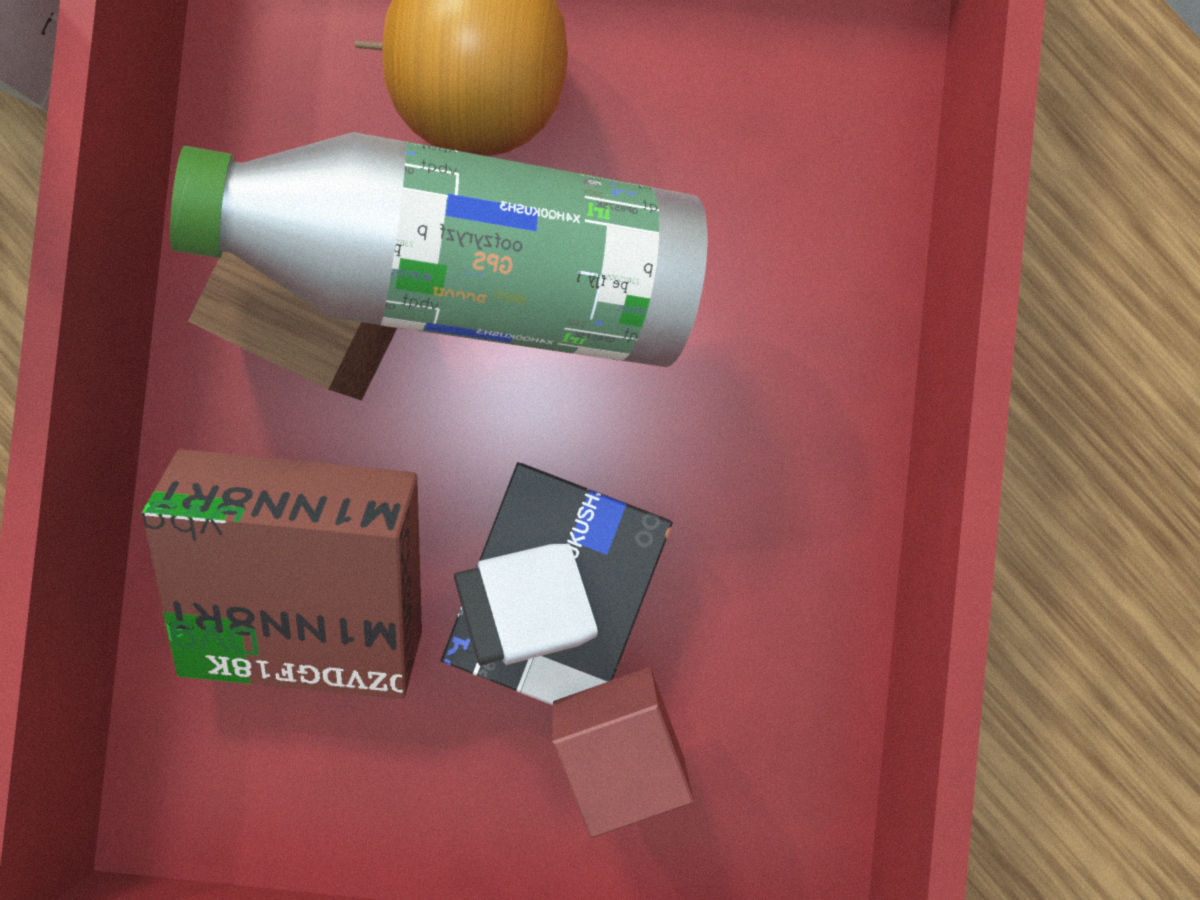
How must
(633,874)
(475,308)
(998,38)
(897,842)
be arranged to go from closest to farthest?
(475,308) → (998,38) → (897,842) → (633,874)

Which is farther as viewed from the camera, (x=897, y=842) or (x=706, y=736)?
(x=706, y=736)

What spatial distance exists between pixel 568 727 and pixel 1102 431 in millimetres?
223

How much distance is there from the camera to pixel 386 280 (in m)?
0.340

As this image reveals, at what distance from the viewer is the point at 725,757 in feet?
1.426

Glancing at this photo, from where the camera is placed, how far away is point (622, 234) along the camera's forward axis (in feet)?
1.150

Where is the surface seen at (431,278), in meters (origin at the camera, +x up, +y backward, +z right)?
(0.048, -0.341, -0.047)

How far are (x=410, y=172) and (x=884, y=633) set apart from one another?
233 millimetres

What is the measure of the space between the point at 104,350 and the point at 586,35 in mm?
203

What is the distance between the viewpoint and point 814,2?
44.2 centimetres

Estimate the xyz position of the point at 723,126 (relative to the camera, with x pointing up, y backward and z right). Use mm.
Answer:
(118, -441, 45)

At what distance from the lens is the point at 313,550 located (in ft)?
1.220

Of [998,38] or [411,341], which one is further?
[411,341]

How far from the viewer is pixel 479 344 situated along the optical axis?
1.442 feet

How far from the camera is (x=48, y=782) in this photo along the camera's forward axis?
0.392m

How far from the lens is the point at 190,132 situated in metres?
0.443

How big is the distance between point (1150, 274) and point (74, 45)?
37.3cm
